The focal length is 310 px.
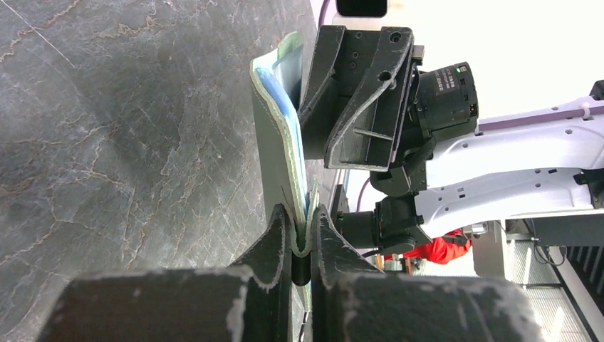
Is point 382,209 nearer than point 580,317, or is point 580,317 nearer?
point 382,209

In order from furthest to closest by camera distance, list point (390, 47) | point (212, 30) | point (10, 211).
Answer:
point (212, 30)
point (390, 47)
point (10, 211)

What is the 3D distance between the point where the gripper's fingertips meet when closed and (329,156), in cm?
3.3

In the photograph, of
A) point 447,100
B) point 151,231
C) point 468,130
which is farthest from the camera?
point 468,130

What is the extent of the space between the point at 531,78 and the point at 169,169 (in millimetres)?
718

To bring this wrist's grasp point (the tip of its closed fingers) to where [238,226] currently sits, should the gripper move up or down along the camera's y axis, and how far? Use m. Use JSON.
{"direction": "down", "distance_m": 0.025}

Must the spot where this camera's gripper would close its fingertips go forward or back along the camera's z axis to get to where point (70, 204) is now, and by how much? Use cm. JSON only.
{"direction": "back", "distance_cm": 2.1}

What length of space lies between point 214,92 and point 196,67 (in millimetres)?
24

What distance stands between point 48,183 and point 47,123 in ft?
0.080

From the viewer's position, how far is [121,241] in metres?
0.148

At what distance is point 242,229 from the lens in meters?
0.254

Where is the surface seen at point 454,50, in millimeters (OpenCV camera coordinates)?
(295, -242, 610)

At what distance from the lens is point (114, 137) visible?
152 mm

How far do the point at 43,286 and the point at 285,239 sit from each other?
0.097 metres

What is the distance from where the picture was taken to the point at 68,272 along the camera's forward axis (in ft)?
0.407

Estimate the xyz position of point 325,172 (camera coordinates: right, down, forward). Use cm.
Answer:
(3.1, 0.1, 52.4)

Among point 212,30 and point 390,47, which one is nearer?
point 390,47

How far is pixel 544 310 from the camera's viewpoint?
3.817 metres

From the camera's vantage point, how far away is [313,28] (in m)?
0.581

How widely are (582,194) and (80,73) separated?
47.1 centimetres

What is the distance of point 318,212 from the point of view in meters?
0.127

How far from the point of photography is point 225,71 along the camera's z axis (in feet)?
0.846

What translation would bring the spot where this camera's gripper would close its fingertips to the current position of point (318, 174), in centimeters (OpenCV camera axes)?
(2.0, -1.4, 33.4)

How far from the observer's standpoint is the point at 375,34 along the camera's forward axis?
22.6 centimetres

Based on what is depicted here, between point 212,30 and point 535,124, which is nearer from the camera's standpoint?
point 212,30

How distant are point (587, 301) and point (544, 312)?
46.6cm

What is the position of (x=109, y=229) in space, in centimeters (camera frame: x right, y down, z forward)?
(-9.3, 2.7, 14.3)
